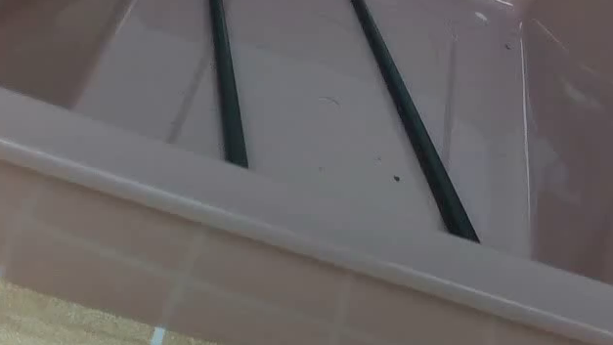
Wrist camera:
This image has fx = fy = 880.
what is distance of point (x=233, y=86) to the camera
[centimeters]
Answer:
32.5 centimeters
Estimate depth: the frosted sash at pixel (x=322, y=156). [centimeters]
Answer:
no frosted sash in this image
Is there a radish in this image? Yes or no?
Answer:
no
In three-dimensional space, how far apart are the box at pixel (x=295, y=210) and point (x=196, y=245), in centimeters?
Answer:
3.5 centimeters
